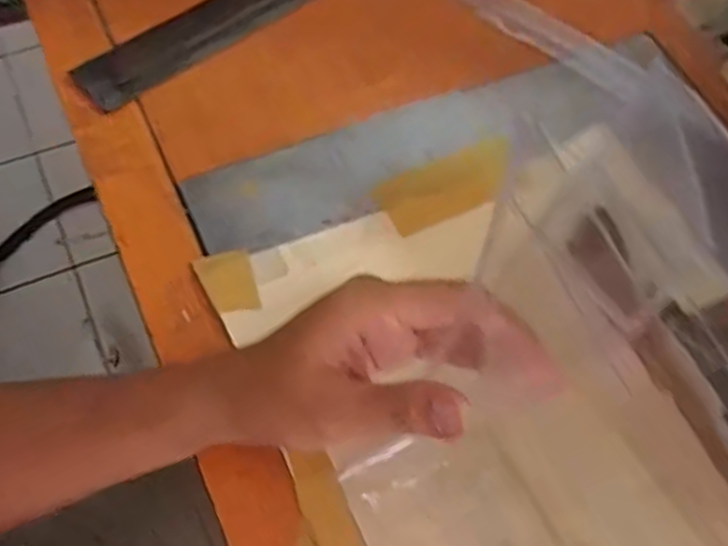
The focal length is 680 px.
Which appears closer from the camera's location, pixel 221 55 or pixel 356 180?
pixel 356 180

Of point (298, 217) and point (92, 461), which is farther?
point (298, 217)

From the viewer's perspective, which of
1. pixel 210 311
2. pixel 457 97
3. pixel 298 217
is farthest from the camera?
pixel 457 97

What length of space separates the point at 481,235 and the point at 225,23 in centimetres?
26.6

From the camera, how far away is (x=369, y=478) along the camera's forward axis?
0.368 metres

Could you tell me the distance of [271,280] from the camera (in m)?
0.425

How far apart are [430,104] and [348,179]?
0.087 m

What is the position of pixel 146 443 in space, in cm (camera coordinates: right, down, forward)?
(-11.2, 8.7, 33.6)

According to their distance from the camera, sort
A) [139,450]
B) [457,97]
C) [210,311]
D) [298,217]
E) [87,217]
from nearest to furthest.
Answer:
[139,450] → [210,311] → [298,217] → [457,97] → [87,217]

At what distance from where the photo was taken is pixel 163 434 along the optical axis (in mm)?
333

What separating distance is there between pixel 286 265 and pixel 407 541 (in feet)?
0.598

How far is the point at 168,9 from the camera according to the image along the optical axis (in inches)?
20.84

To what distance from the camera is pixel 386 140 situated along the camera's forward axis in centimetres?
49.1

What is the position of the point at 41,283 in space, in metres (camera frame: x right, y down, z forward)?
(-0.657, 0.022, 1.348)

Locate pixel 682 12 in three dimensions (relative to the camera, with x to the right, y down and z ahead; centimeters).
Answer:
(27.5, -22.4, 61.2)

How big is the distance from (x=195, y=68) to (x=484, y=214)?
24.6 cm

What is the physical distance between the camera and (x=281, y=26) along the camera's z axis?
0.542 metres

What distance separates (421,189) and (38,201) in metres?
1.336

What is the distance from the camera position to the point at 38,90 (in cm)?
172.3

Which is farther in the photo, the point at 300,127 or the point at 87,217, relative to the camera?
the point at 87,217

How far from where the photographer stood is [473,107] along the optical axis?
1.636 feet

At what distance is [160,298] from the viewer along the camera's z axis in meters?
0.416

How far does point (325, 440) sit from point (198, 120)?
29.7 centimetres
